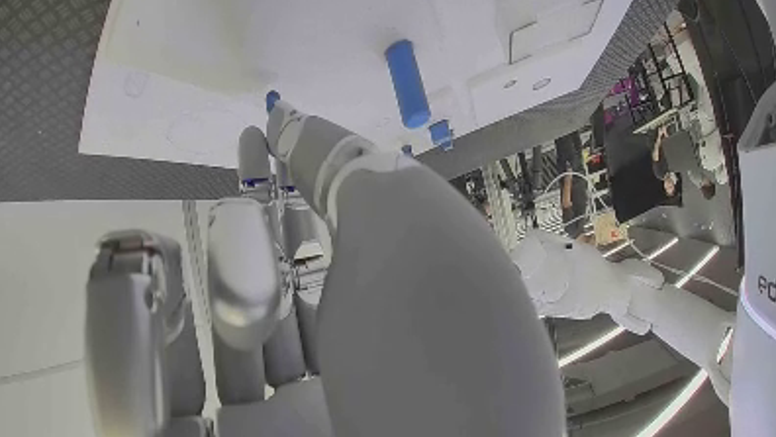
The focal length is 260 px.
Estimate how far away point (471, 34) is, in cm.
15.1
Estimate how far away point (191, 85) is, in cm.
13.4
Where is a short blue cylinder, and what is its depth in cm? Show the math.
Pixel: (408, 85)
Edges: (397, 42), (418, 125)
Span in the image = √((418 − 397)² + (125 − 42)²) = 86 px
Real span ≈ 4.2 cm
Distance from the camera = focal length × real span ÷ span in the image = 260 × 4.2 ÷ 86 = 12.7 cm
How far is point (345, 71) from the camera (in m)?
0.17
